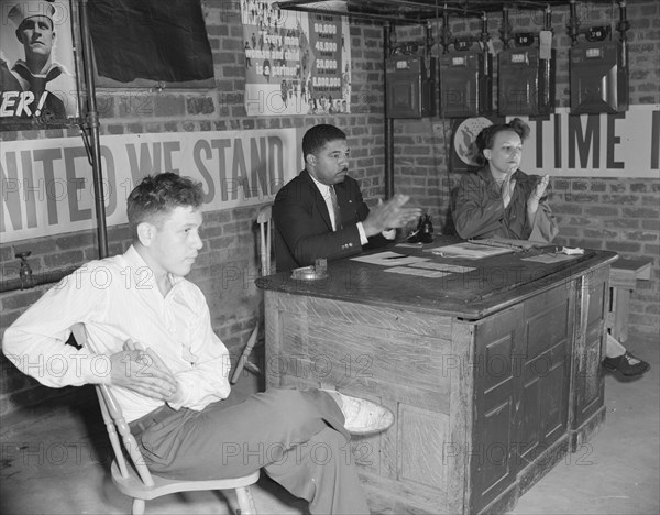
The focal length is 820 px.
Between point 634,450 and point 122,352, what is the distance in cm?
260

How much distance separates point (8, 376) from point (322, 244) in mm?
1719

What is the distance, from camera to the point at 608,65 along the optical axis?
17.9 feet

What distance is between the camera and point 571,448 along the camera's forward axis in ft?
12.6

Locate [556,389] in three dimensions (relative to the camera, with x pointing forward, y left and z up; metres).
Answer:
(3.64, -1.00, -0.58)

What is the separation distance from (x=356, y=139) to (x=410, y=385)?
3670 mm

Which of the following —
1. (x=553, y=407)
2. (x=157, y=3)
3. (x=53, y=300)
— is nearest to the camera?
(x=53, y=300)

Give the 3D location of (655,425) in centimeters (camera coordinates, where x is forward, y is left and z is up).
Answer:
(419, -166, -86)

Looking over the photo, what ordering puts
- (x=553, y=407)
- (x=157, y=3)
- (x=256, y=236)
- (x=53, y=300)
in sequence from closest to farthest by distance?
(x=53, y=300), (x=553, y=407), (x=157, y=3), (x=256, y=236)

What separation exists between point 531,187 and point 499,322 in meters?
1.73

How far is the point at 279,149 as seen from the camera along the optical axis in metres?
5.61

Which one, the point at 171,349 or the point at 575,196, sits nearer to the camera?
the point at 171,349

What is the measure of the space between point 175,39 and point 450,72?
7.20 ft

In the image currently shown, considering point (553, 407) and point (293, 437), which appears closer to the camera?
point (293, 437)

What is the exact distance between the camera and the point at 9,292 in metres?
4.04

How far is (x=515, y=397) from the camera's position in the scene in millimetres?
3271

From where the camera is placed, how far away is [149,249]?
266cm

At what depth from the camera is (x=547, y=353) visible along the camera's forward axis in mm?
3504

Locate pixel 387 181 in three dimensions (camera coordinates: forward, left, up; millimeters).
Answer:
(6754, -474, 628)

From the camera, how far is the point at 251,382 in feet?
16.2

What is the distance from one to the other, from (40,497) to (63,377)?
1.33 m

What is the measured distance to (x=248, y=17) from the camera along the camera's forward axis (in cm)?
529

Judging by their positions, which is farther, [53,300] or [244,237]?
[244,237]
